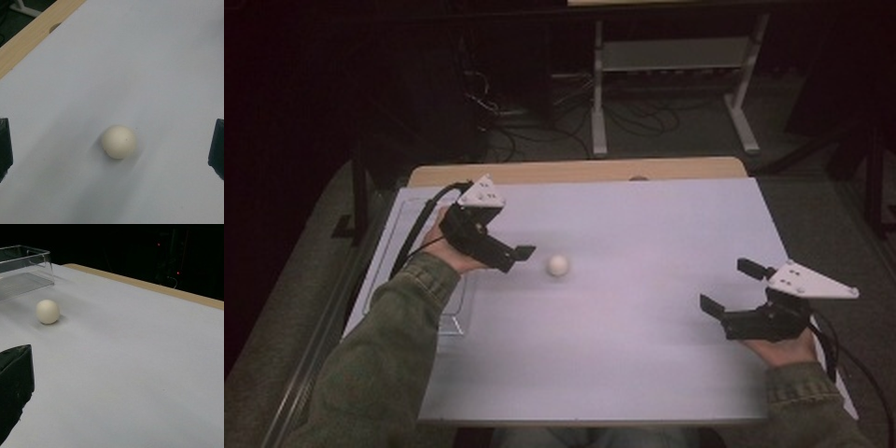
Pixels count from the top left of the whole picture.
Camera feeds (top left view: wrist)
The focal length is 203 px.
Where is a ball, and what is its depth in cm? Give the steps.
Pixel: (119, 141)
Endpoints: (107, 154), (131, 130)
Apparent size = √((131 − 107)² + (154 − 130)²) = 34 px
Real size ≈ 4.0 cm
Distance = focal length × real size ÷ apparent size = 203 × 4.0 ÷ 34 = 23.9 cm
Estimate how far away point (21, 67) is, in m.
0.366
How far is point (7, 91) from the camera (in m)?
0.340
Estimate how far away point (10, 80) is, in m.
0.353
